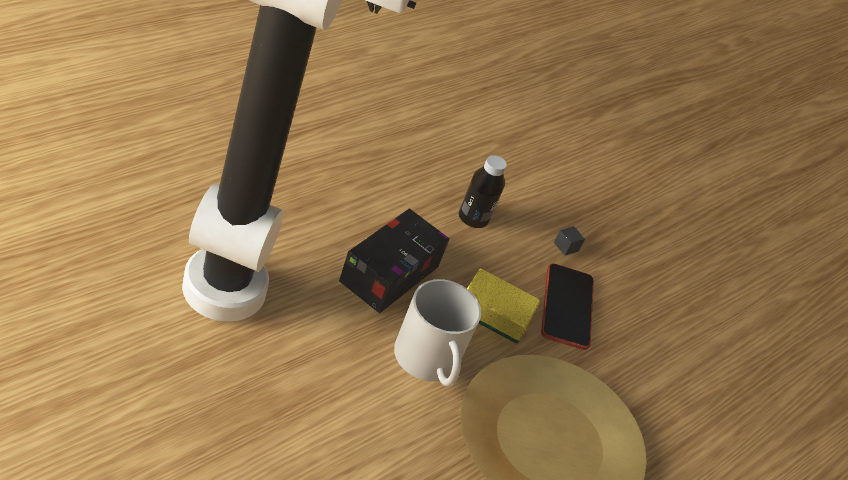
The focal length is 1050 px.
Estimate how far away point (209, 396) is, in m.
1.25
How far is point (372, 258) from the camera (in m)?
1.39
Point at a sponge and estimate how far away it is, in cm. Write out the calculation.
Location: (503, 305)
Endpoints: (486, 327), (509, 284)
Size in pixels = √((509 − 486)² + (327 − 284)²) = 49 px
Real size ≈ 6.9 cm
Depth = focal length × real size / size in pixels = 1050 × 6.9 / 49 = 147.9 cm
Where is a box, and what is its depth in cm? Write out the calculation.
Location: (393, 260)
Endpoints: (352, 291), (433, 227)
Size in pixels = √((433 − 352)² + (291 − 227)²) = 103 px
Real size ≈ 14.6 cm
Depth = focal length × real size / size in pixels = 1050 × 14.6 / 103 = 148.8 cm
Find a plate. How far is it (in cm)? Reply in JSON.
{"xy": [549, 423], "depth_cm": 134.9}
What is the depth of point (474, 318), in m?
1.34
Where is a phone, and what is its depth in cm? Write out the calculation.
Location: (568, 307)
Endpoints: (544, 304), (591, 308)
Size in pixels = √((591 − 544)² + (308 − 304)²) = 47 px
Real size ≈ 7.1 cm
Depth = focal length × real size / size in pixels = 1050 × 7.1 / 47 = 158.6 cm
